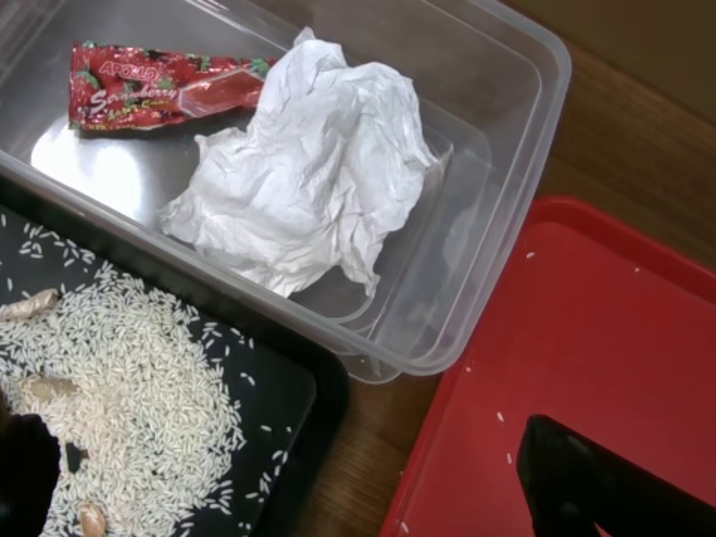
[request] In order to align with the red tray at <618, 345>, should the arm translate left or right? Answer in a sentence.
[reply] It's right for the red tray at <618, 345>.
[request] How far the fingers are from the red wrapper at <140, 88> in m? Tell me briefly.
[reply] My estimate: 0.269 meters.
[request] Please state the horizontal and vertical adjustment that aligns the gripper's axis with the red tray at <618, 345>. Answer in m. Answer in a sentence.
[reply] To line the gripper up with the red tray at <618, 345> in its own frame, it should move 0.220 meters to the right and 0.114 meters down.
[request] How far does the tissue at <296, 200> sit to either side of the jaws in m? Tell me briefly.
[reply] From here, 0.005 meters to the right.
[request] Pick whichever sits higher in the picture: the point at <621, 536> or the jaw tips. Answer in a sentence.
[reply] In the picture, the jaw tips appear higher than the point at <621, 536>.
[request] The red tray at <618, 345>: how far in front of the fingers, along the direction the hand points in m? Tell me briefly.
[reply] 0.195 meters ahead.
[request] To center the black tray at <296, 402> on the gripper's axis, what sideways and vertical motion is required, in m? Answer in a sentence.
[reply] Move the gripper 0.005 meters to the right and 0.124 meters down.
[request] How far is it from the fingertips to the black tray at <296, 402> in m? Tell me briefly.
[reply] Approximately 0.196 meters.
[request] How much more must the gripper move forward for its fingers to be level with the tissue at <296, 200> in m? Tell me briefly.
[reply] 0.185 meters forward.
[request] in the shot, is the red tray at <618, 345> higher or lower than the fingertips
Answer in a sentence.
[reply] In the shot, the red tray at <618, 345> appears higher than the fingertips.
